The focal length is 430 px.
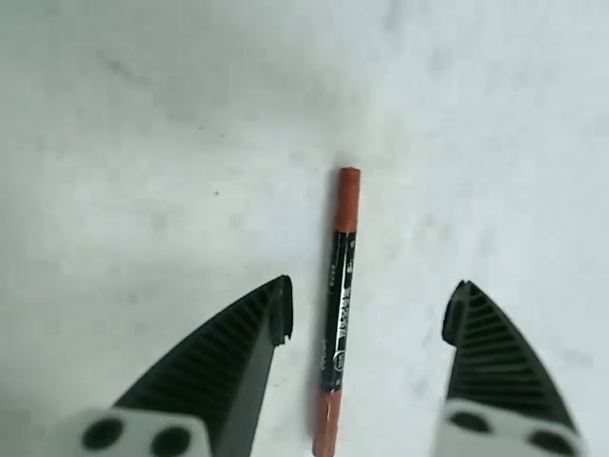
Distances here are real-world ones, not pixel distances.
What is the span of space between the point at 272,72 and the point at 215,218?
6.5cm

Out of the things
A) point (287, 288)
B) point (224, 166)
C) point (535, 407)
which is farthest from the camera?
point (224, 166)

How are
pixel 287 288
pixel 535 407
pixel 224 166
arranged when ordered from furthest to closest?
pixel 224 166, pixel 287 288, pixel 535 407

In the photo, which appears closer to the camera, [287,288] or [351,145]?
[287,288]

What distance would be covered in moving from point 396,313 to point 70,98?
16.6cm

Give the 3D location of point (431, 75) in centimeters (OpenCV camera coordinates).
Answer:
(4.8, -6.3, 17.6)

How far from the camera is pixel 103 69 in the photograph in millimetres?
168

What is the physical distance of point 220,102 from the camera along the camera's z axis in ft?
0.568

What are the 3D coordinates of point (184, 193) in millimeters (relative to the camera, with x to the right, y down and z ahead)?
(-55, -15, 181)

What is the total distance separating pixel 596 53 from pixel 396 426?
19.5cm

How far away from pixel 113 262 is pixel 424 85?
0.152 meters

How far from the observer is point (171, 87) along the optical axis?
171 millimetres

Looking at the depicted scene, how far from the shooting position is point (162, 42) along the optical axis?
0.166m

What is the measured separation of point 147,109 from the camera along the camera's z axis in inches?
6.78

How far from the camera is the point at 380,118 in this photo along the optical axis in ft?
0.587

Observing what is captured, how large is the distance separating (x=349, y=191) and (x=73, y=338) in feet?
0.464

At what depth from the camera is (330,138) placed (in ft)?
0.590

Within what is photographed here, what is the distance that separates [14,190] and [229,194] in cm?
8.7

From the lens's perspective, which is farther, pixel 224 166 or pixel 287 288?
pixel 224 166

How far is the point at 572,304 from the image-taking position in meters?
0.209

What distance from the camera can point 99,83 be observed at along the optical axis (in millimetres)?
169

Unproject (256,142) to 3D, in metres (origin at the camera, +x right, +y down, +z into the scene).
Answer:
(-0.024, -0.036, 0.178)

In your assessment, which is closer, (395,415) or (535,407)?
(535,407)
